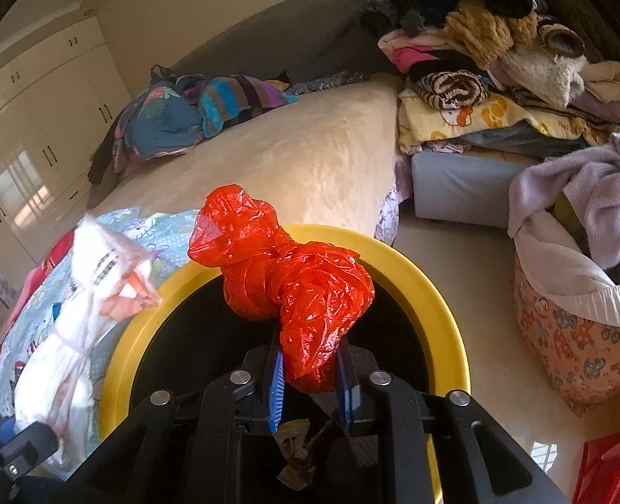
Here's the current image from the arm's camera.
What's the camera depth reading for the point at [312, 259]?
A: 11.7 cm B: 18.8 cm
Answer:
A
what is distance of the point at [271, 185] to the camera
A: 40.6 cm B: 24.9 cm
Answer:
A
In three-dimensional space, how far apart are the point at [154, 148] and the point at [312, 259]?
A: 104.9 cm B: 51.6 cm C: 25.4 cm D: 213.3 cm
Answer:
A
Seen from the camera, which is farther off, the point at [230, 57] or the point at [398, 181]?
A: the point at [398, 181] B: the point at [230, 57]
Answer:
B
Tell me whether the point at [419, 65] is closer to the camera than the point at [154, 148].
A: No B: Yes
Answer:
B
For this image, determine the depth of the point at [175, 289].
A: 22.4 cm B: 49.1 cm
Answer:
A
